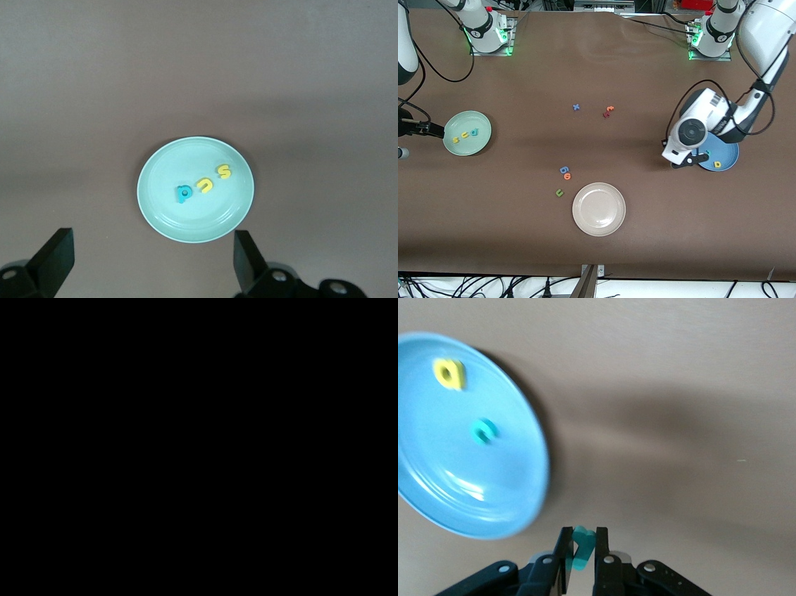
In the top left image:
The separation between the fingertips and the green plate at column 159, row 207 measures 33 centimetres.
